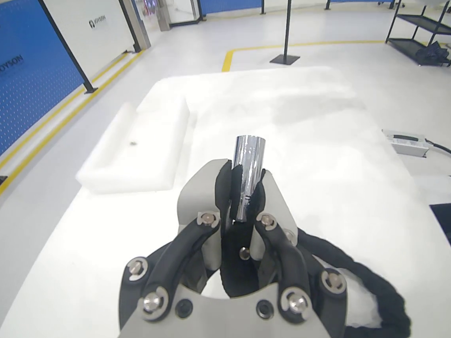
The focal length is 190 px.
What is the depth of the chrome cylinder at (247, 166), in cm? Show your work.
Real size ≈ 5.1 cm
Opposite edges: (242, 221), (250, 135)
Size in the image = √((250 − 242)² + (221 − 135)²) = 86 px
Distance from the camera = focal length × real size ÷ size in the image = 190 × 5.1 ÷ 86 = 11.3 cm
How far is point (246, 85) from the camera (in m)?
0.560
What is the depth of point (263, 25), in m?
3.429
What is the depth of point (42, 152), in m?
1.606
